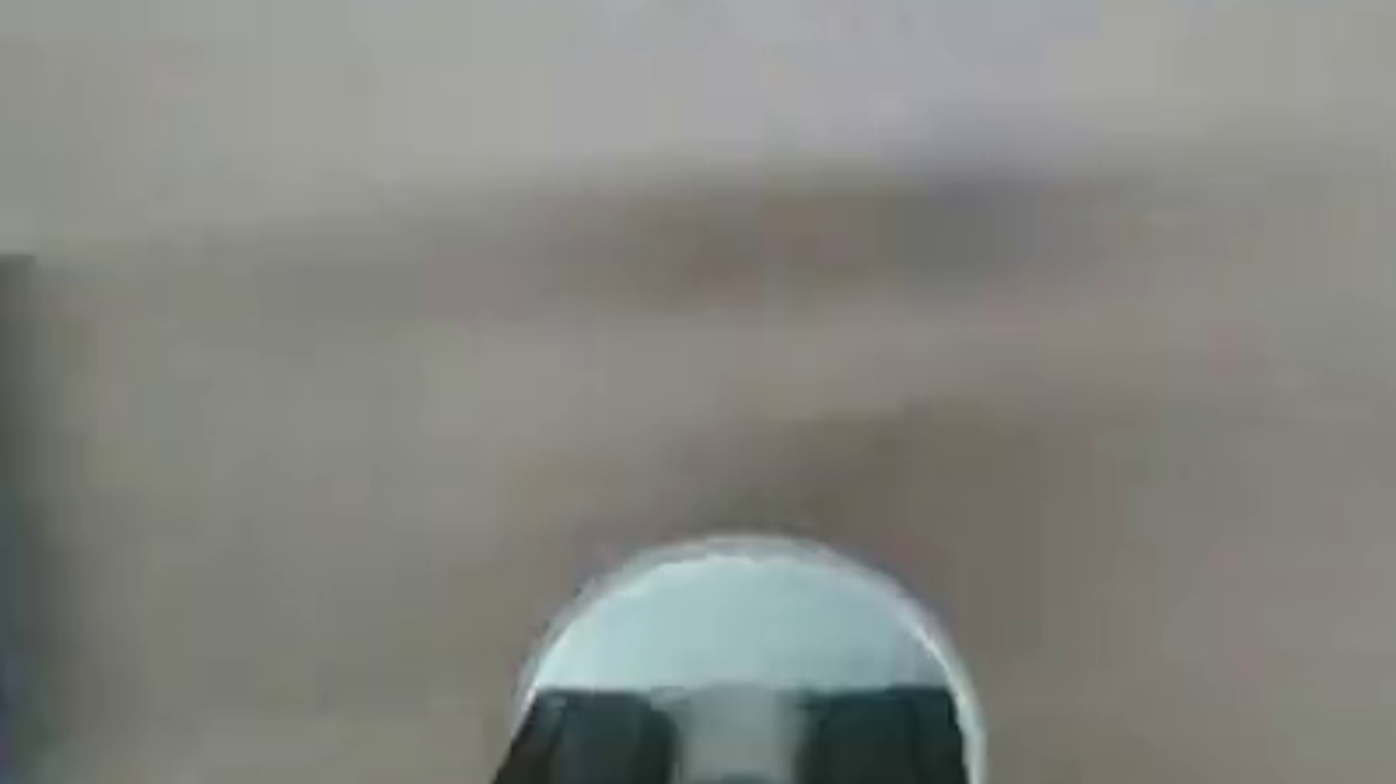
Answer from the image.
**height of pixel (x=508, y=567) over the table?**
0.000 m

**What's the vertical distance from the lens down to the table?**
0.297 m

